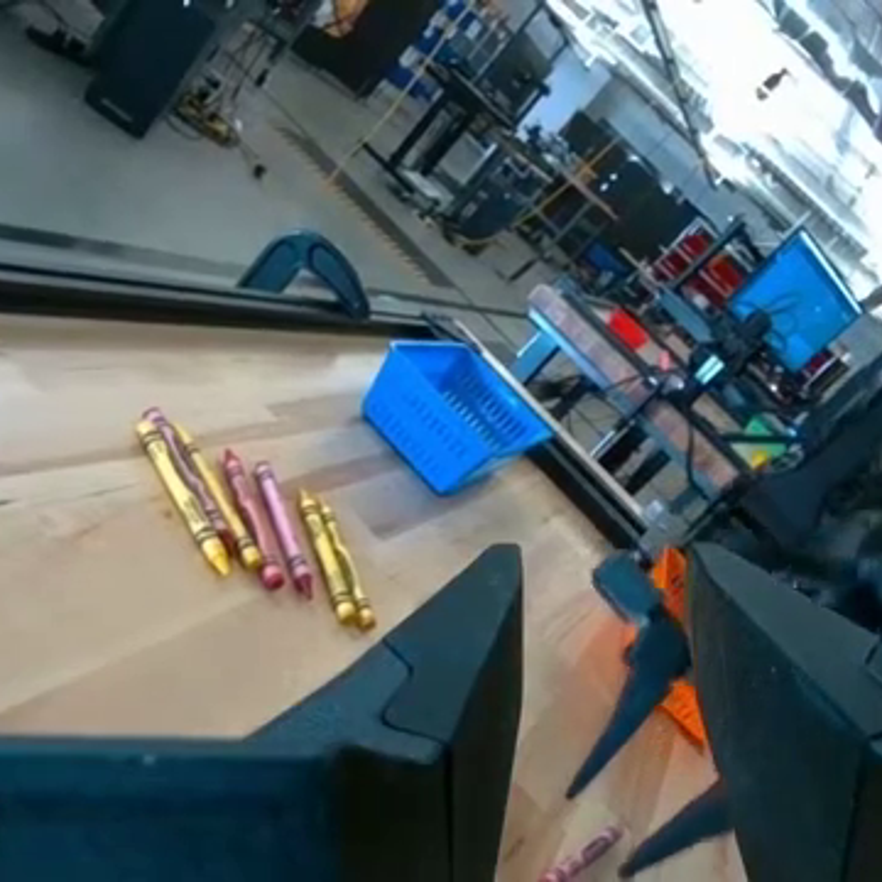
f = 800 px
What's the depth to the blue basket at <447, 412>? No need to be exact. 548 mm
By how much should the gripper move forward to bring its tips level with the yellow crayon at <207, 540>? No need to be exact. 219 mm
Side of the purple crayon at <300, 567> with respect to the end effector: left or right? left
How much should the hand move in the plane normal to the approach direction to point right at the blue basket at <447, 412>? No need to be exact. 77 mm left; 109 mm down
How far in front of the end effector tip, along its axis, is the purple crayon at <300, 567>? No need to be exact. 243 mm
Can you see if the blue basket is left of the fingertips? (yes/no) yes
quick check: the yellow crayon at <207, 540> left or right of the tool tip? left
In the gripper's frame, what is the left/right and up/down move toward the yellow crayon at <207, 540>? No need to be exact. 159 mm left; 103 mm down
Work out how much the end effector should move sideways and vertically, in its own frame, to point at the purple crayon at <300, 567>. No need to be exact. 128 mm left; 129 mm down
